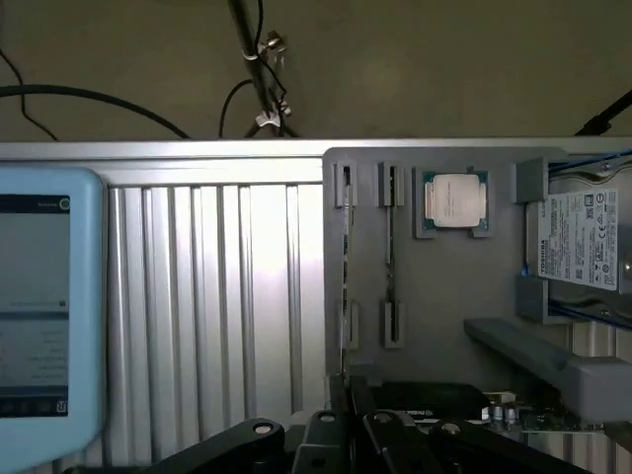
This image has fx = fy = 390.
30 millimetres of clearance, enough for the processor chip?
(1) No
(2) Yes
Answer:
1
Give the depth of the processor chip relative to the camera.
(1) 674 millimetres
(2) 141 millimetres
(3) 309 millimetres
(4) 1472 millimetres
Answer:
3
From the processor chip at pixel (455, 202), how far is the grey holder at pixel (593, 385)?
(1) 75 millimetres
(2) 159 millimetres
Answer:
2
